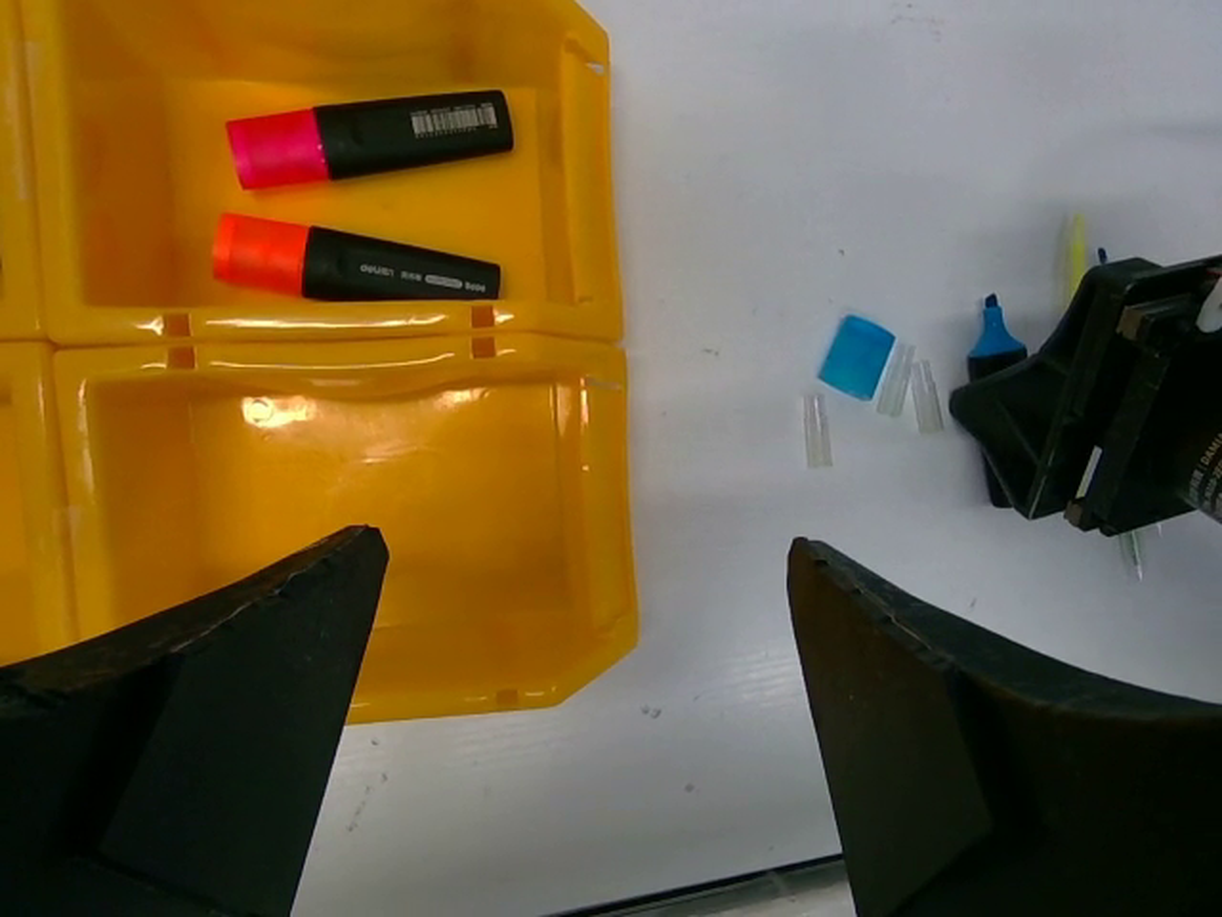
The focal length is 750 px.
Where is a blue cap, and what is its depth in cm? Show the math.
Position in the image: (854, 363)
Opposite edges: (843, 392), (871, 321)
Span in the image = sqrt((871 - 843)^2 + (392 - 321)^2) = 76 px
True span: about 3.4 cm
Distance from the camera = focal length * true span / span in the image = 750 * 3.4 / 76 = 33.6 cm
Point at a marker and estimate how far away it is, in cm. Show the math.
Position in the image: (358, 138)
Opposite edges: (234, 154), (509, 120)
Span in the image = sqrt((509 - 234)^2 + (154 - 120)^2) = 277 px
True span: about 10.3 cm
Distance from the camera = focal length * true span / span in the image = 750 * 10.3 / 277 = 27.9 cm
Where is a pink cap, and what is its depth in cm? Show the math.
Position in the image: (277, 148)
Opposite edges: (234, 157), (322, 143)
Span in the image = sqrt((322 - 234)^2 + (157 - 143)^2) = 89 px
True span: about 3.2 cm
Distance from the camera = focal length * true span / span in the image = 750 * 3.2 / 89 = 27.0 cm
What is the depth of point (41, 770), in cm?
6.3
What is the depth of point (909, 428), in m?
0.349
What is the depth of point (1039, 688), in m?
0.072
